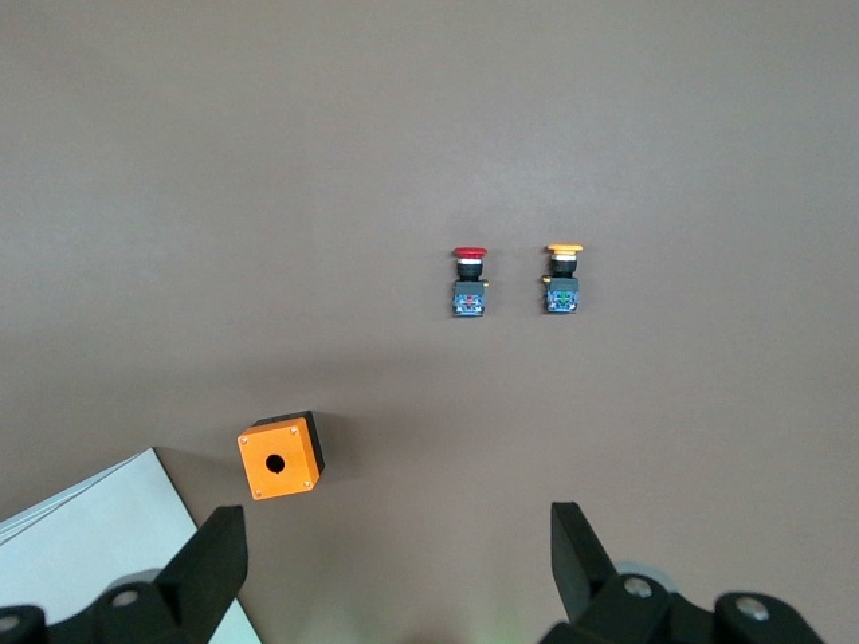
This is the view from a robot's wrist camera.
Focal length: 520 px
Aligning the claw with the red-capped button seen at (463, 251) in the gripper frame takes 5.0 cm to the right and 9.2 cm up.
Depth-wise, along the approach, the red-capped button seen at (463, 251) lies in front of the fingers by 43.7 cm.
